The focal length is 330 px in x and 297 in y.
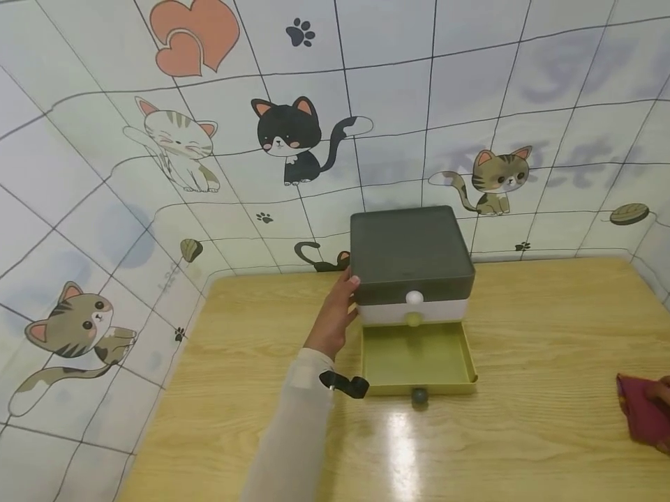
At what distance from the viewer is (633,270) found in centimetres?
70.5

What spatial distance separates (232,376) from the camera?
26.40 inches

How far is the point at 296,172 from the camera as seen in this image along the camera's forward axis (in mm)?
604

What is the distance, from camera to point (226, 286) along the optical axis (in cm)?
84.8

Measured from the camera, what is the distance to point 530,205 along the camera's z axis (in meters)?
0.663

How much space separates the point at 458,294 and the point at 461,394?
198 millimetres

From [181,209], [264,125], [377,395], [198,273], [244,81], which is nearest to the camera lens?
[244,81]

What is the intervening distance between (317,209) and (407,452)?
1.630ft

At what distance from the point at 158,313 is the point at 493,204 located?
2.328ft

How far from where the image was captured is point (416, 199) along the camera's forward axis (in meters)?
0.666

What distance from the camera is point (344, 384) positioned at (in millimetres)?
461

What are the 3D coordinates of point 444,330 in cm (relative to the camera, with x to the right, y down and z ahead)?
(21.6, 17.3, 63.9)

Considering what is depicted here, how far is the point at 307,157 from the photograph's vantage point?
58.7cm

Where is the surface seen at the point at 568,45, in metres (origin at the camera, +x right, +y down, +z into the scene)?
(0.323, -0.316, 0.441)

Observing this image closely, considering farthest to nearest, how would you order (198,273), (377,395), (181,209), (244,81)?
(198,273), (181,209), (377,395), (244,81)

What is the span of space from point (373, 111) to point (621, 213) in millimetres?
557

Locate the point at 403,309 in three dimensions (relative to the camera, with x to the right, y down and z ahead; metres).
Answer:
(0.121, 0.116, 0.579)

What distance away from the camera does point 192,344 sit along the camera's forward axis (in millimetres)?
747

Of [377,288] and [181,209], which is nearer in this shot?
[377,288]

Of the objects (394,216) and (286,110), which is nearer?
(286,110)

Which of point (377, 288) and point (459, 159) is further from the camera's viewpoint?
point (459, 159)

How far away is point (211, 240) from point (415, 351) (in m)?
0.515

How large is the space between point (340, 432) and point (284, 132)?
1.845 feet
